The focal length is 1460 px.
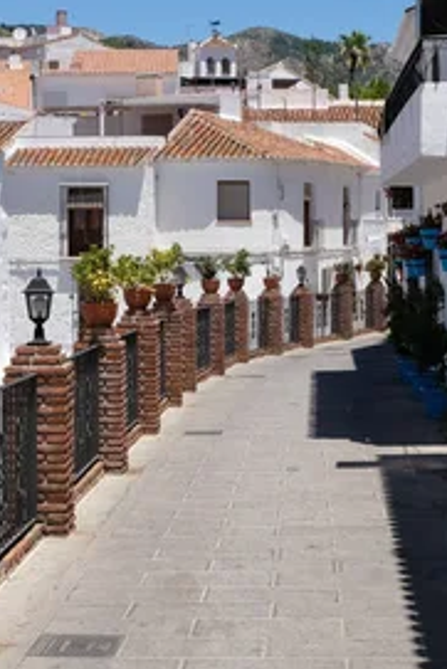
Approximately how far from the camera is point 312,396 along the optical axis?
2255 cm

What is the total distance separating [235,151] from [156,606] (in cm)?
3302

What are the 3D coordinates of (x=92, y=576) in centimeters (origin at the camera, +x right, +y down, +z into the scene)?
(-89, 165, 999)

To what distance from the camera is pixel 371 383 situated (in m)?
24.5

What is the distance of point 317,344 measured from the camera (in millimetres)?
36522

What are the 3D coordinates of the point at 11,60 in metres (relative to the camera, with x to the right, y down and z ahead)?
(-11.25, -14.52, 77.32)

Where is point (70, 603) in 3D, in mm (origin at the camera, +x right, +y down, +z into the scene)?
(-963, 1692, 9228)

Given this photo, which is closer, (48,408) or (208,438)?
(48,408)

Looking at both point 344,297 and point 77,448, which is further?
point 344,297

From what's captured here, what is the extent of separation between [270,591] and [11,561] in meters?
1.95

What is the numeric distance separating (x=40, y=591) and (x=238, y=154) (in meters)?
32.4

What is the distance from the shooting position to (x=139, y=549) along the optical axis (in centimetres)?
1089

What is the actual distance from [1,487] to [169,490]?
3762mm

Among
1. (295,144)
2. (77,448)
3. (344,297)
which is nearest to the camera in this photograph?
(77,448)

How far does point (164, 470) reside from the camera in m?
14.9

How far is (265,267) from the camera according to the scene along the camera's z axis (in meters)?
41.8

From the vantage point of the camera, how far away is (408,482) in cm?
1370

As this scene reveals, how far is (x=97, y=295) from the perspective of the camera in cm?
1644

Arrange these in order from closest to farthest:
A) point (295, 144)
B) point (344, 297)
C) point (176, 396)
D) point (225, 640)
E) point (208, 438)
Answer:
point (225, 640) → point (208, 438) → point (176, 396) → point (344, 297) → point (295, 144)

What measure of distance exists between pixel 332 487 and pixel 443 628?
516 centimetres

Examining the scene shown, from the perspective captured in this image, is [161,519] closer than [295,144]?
Yes

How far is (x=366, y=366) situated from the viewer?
28538 millimetres

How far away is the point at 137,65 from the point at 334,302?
3243cm
